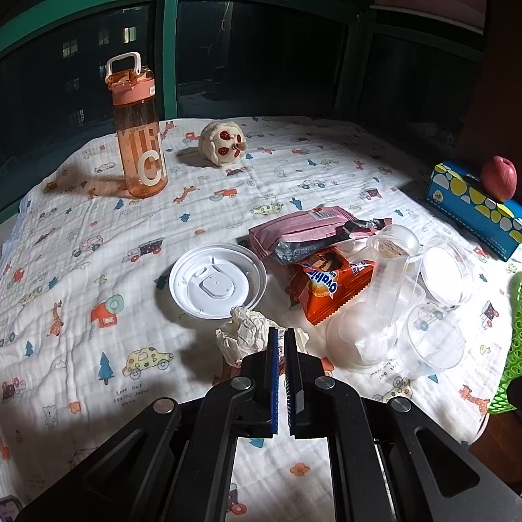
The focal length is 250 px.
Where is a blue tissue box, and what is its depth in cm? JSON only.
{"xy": [455, 192], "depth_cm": 35.5}
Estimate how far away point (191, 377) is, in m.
0.185
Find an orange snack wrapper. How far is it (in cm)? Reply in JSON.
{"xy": [323, 281], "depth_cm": 19.7}
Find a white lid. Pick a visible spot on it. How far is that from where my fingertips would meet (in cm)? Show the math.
Where the fingertips would meet: at (276, 337), depth ≈ 13.1 cm
White lid: at (214, 278), depth ≈ 24.8 cm
Forward = object depth - fingertip depth = 24.8 - 13.1 = 11.7 cm
Right of the fingertips ≈ -6.4 cm
Down from the fingertips ≈ -3.0 cm
Total distance = √(forward² + right² + down²) = √(11.7² + (-6.4)² + (-3.0)²) = 13.7 cm
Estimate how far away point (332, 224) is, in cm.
26.7
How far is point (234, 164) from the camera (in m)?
0.438
